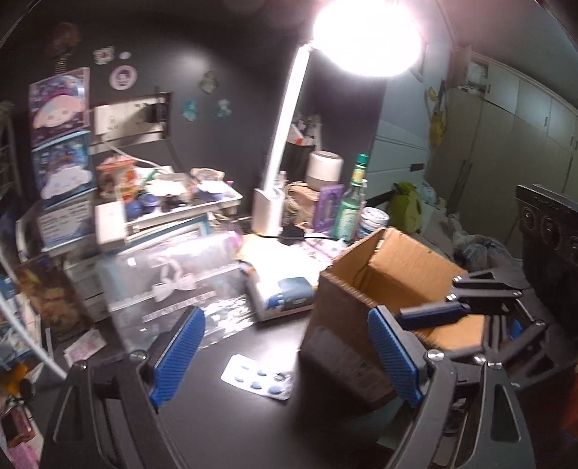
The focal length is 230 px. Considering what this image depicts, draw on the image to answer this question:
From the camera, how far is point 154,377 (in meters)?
0.06

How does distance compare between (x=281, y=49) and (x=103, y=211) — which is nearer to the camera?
(x=103, y=211)

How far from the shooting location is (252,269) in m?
0.39

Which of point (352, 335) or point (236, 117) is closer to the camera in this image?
point (352, 335)

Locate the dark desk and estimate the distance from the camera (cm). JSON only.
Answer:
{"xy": [211, 424], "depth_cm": 20.4}

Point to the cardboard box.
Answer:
[364,291]

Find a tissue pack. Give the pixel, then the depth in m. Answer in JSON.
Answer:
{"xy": [283, 297], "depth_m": 0.351}

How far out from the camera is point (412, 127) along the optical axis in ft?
4.03

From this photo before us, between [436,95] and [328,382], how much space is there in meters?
2.23

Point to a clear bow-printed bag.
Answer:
(173, 287)

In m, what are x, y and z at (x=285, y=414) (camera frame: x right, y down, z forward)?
(-0.004, 0.231, 0.233)

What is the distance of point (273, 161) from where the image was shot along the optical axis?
446mm

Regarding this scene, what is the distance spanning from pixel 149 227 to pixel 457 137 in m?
2.79

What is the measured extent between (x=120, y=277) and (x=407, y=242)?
0.42m

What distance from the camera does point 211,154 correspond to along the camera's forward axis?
49.7 centimetres

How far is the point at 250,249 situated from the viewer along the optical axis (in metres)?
0.48

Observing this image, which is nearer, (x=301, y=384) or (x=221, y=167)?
(x=301, y=384)

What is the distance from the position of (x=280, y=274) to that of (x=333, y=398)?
0.21 metres

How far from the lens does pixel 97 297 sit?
265 millimetres

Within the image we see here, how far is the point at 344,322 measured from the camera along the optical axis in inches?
8.88

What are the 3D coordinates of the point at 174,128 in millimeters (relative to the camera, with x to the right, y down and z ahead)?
(-237, -224, 406)
